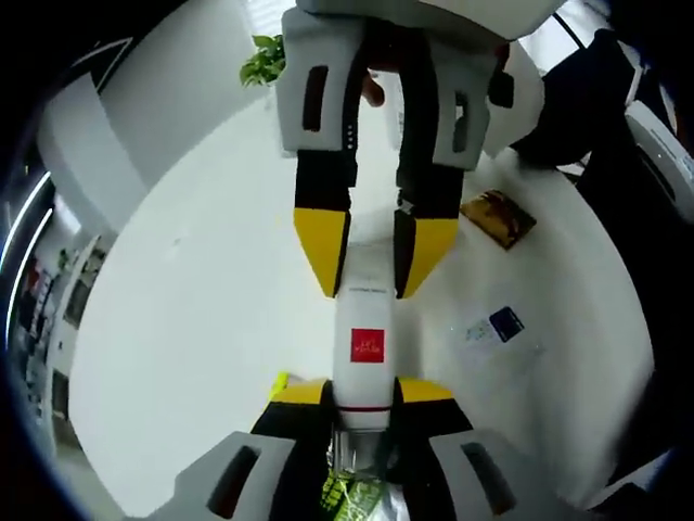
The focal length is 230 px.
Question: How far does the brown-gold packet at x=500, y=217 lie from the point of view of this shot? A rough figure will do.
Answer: 18 cm or so.

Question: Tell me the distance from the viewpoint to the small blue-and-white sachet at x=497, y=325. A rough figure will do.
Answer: 13 cm, roughly.

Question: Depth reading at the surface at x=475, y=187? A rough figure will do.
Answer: Maybe 21 cm.

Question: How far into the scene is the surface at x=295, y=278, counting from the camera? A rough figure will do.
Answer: About 19 cm.

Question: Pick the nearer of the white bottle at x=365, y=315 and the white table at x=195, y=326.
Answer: The white bottle is nearer.

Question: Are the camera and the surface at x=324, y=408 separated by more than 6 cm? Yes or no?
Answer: yes

